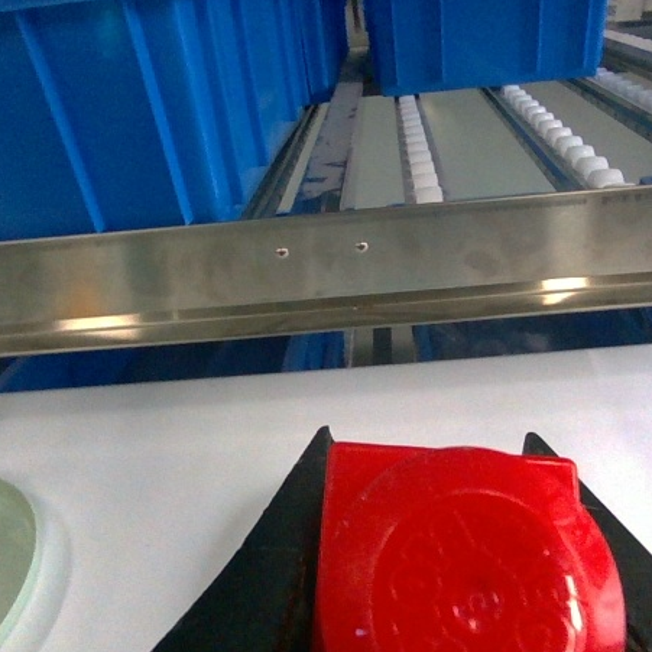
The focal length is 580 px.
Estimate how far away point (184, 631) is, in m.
0.060
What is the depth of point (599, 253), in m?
0.410
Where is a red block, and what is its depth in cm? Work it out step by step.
Position in the image: (456, 552)
Opposite edges: (320, 547), (609, 547)
Apparent span = 609 - 320 = 289 px
Physical span ≈ 3.3 cm
Distance from the camera = focal length · physical span / apparent span = 580 · 3.3 / 289 = 6.6 cm
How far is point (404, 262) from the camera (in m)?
0.410
